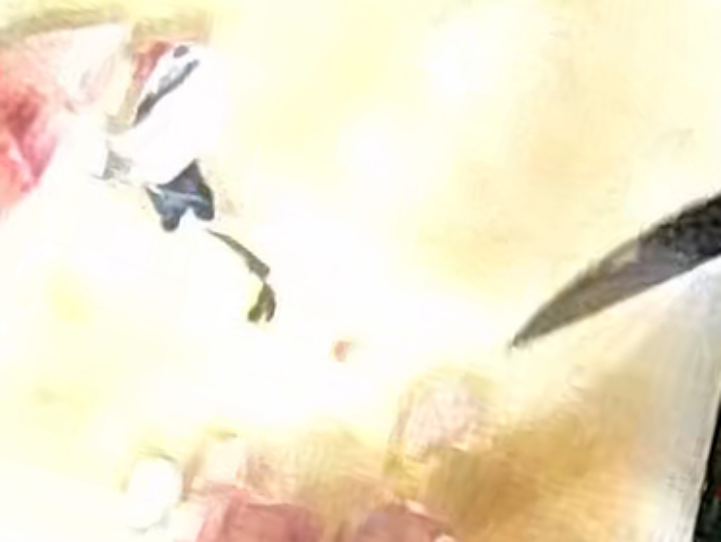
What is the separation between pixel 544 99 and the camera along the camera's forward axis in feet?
1.860

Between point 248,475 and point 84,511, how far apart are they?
0.058 metres

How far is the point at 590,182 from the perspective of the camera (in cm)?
55.6

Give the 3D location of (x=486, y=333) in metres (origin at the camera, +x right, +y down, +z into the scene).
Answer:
(0.045, 0.023, 0.535)

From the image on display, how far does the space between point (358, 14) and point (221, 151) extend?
0.256 feet

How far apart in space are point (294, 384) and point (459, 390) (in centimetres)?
5.8

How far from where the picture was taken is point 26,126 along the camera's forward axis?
52.5 cm

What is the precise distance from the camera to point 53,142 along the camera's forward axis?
0.546 meters

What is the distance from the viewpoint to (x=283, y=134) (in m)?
0.552

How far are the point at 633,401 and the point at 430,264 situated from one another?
0.087 metres

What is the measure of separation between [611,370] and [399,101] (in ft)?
0.420

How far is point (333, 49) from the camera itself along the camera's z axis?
22.21 inches

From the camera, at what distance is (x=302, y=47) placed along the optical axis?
22.14 inches

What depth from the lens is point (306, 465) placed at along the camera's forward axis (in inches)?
20.54

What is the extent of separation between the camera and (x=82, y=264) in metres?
0.543

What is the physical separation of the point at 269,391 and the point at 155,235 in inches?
2.84

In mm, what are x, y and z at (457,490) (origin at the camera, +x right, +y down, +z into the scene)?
(34, 77, 519)

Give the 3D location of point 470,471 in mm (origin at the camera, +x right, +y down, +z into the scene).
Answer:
(39, 70, 521)

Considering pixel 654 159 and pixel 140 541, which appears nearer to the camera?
pixel 140 541
